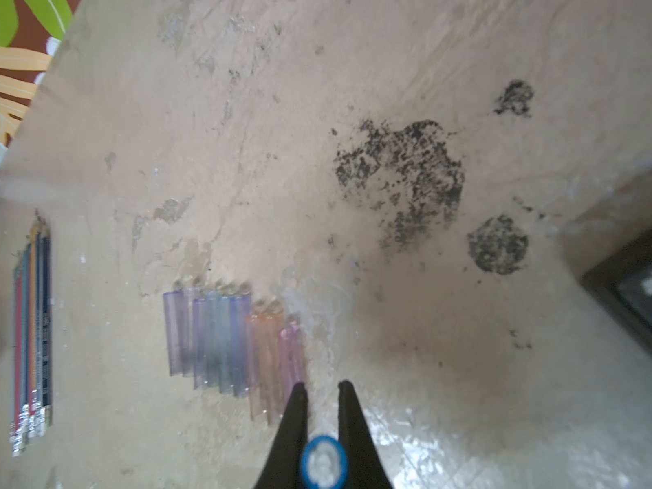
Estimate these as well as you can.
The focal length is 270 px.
**In this image, is the point at (104, 342) over 14 centimeters away from the camera?**
yep

**Is the point at (435, 316) farther from the camera than the point at (326, 128), or is it the other way around?**
the point at (326, 128)

**The point at (38, 82) closer than 80 centimeters to the lens?**
yep

**Could you estimate how far the point at (530, 231) is from the camera? Round it.**
10 centimeters

**Is the point at (394, 274) at less than 25 centimeters from the camera?**
yep

